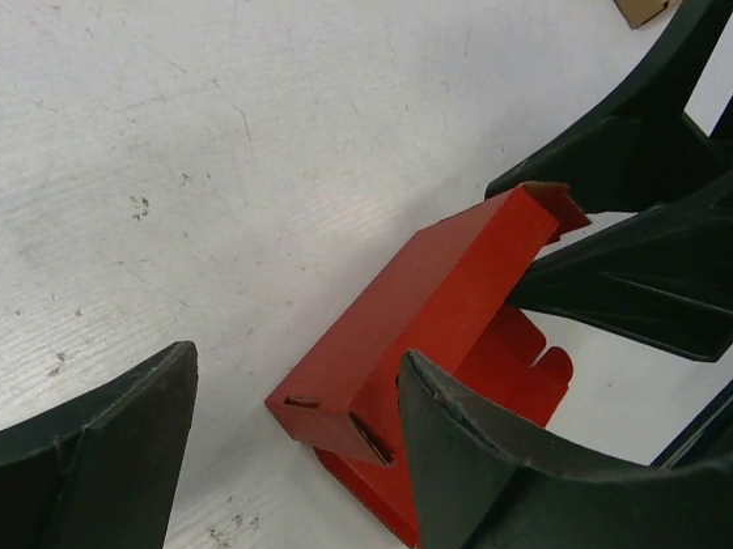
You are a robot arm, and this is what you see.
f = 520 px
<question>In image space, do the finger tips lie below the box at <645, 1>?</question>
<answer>yes</answer>
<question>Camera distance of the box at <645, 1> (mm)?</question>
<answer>397 millimeters</answer>
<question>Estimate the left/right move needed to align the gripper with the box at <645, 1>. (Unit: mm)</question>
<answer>right 259 millimeters</answer>
